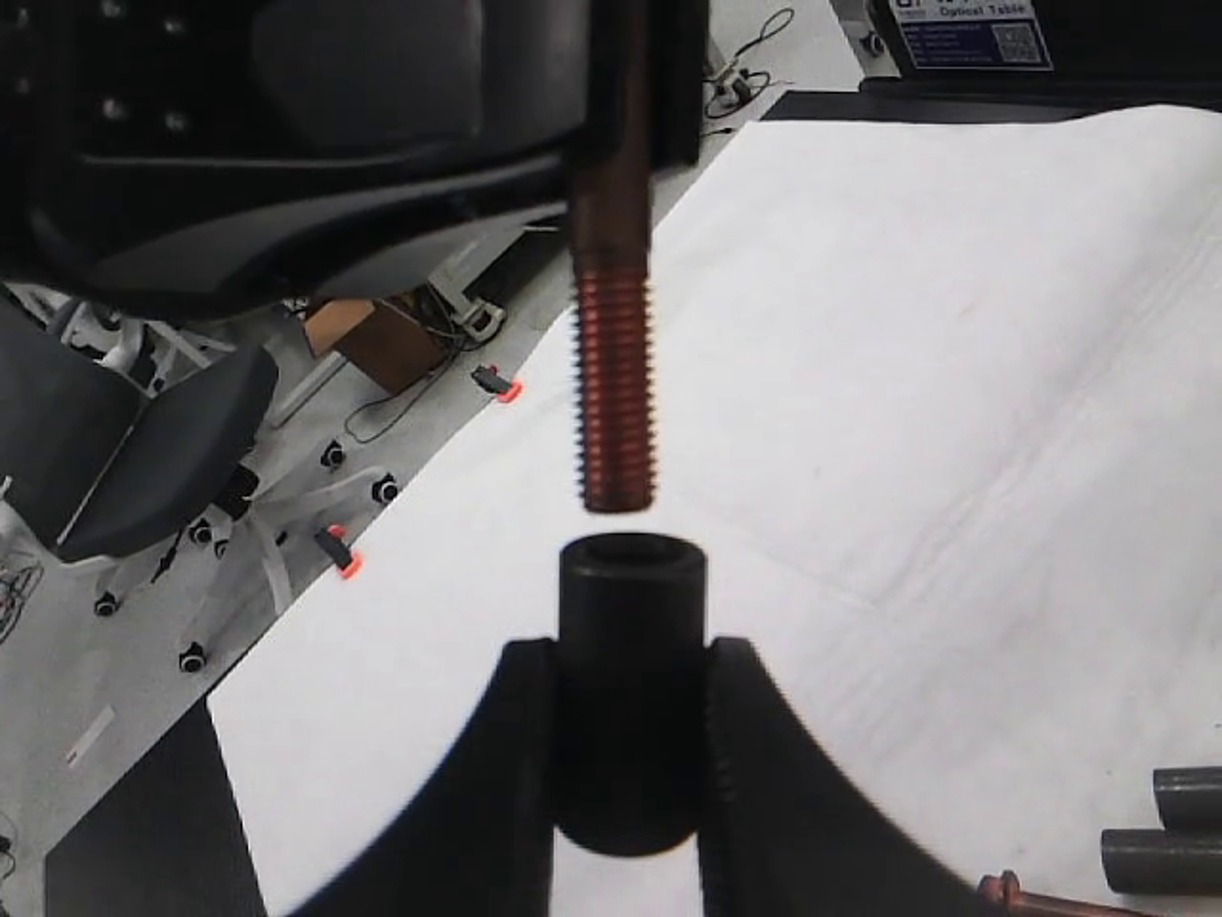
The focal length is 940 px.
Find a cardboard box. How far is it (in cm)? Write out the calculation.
Location: (375, 335)
Edge pixels: (317, 311), (428, 371)
Span in the image = sqrt((428 - 317)^2 + (371 - 311)^2) = 126 px
True span: about 29.3 cm
Depth = focal length * true span / span in the image = 940 * 29.3 / 126 = 218.6 cm
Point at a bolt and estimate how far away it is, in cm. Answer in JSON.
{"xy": [1003, 889], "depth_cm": 29.1}
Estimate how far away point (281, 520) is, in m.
2.11
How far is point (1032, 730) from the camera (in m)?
0.32
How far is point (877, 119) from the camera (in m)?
0.63
